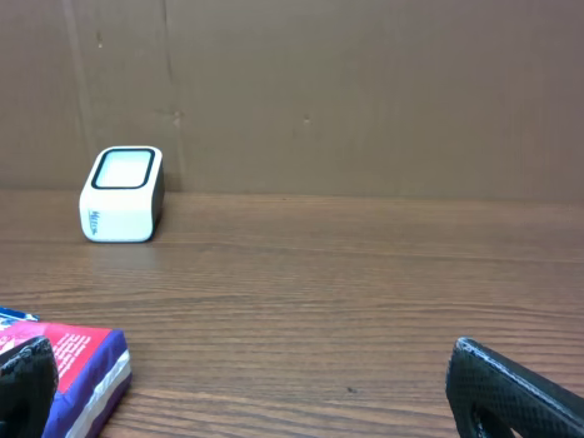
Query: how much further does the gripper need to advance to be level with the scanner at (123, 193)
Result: 15.1 inches
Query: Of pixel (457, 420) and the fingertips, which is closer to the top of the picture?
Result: The fingertips
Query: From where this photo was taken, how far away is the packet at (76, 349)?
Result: 10.6 inches
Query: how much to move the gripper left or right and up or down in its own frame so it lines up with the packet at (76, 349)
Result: Left by 4.5 inches and down by 4.9 inches
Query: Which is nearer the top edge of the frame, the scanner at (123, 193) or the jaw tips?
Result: The scanner at (123, 193)
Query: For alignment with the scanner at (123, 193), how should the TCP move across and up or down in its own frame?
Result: Left by 6.1 inches and down by 4.5 inches
